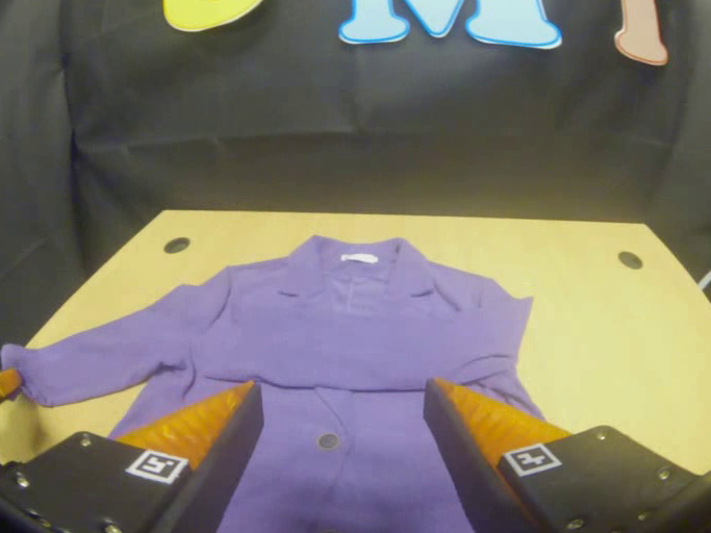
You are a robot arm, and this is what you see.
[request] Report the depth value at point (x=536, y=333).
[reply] About 37.3 cm.
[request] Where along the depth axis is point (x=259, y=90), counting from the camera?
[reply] About 51.4 cm from the camera.
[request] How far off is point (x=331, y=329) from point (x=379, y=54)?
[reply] Straight line: 47.3 cm.
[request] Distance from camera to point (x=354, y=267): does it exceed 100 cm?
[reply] no
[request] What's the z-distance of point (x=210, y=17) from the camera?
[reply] 41.6 cm or so.
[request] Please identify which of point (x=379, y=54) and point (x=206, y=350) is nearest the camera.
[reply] Point (x=206, y=350) sits closer.
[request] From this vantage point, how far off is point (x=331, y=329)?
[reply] I'd say 38.0 cm.
